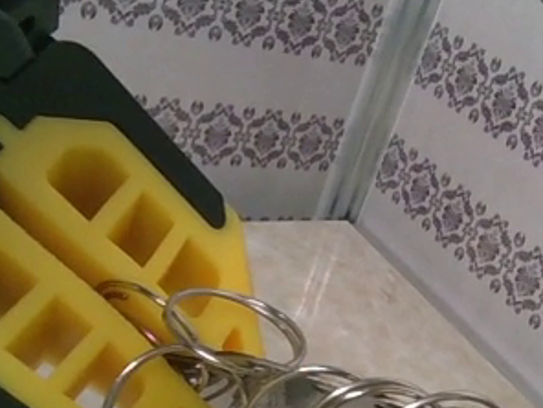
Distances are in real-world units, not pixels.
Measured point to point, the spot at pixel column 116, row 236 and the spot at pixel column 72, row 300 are 1.6 cm apart.
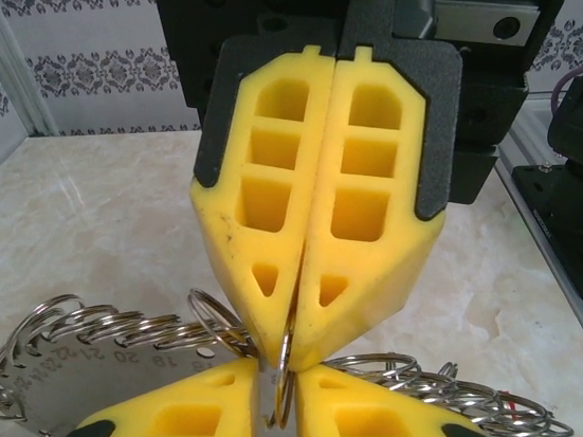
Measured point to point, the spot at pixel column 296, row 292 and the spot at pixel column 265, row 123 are 3.5 cm apart.
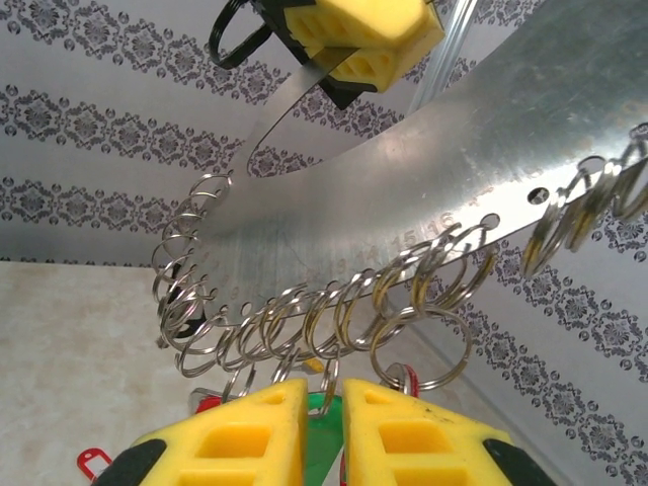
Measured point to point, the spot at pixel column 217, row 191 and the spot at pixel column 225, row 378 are 41.1 cm apart.
